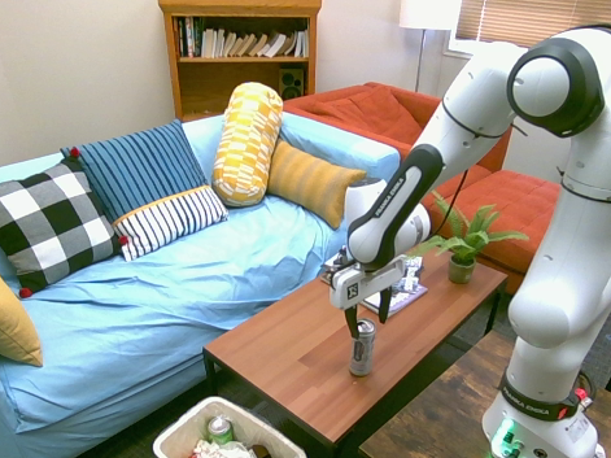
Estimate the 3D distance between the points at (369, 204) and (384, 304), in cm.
27.1
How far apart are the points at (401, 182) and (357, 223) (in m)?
0.120
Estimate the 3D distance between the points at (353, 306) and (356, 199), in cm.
23.6
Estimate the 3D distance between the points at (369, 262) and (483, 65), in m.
0.358
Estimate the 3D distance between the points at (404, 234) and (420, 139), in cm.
17.8
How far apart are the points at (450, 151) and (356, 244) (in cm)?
22.7
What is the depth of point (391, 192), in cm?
84.7
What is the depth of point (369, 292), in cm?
110.7
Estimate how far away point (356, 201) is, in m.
0.999
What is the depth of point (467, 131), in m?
0.766
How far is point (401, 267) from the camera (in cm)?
114.9
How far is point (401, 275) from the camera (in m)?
1.159
